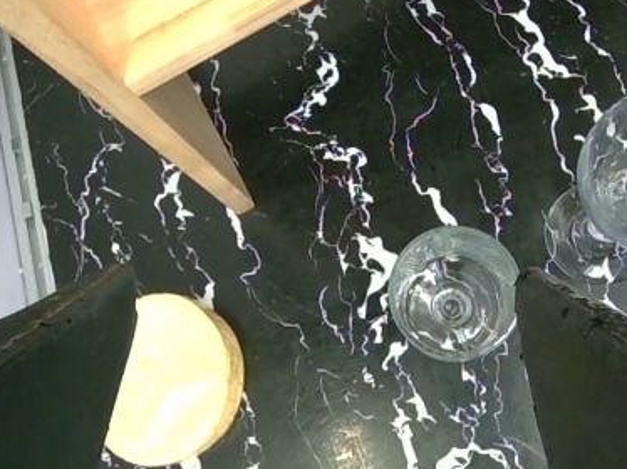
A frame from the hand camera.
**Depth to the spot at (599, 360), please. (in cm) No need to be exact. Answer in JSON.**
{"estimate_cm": 10}

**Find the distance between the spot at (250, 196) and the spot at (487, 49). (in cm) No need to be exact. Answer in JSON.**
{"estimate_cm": 21}

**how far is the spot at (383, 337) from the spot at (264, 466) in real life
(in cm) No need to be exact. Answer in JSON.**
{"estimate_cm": 12}

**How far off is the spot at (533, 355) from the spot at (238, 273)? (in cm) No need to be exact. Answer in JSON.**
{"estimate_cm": 35}

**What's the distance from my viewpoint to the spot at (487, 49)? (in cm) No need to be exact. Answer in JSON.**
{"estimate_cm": 47}

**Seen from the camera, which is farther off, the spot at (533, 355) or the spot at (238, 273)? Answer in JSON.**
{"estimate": "spot at (238, 273)"}

